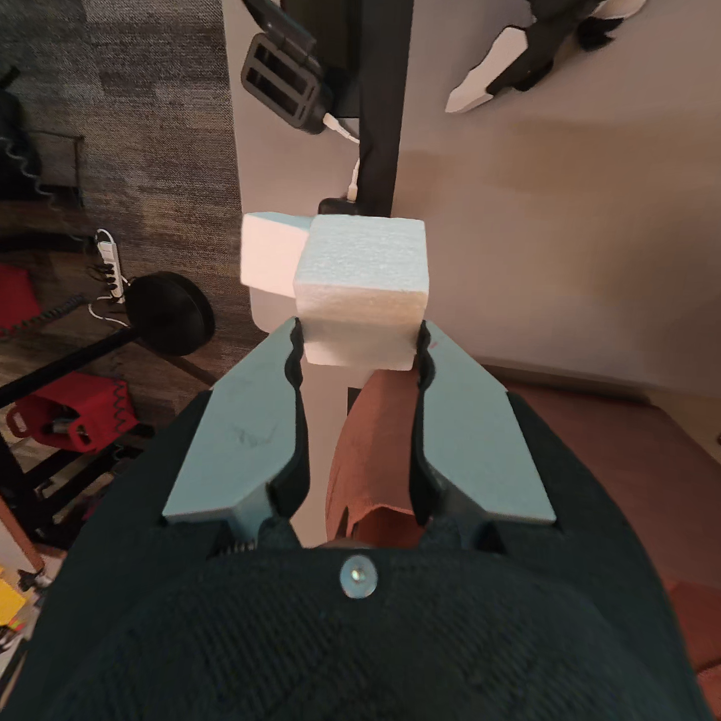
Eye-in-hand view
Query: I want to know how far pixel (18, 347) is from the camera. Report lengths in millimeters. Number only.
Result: 1776
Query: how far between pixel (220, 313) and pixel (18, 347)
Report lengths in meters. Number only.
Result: 1.323
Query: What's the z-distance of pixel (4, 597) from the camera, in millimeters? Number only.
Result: 1572
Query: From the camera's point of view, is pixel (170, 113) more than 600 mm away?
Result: yes
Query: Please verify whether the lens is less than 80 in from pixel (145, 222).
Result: yes
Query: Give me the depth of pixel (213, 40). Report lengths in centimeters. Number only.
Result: 97.0
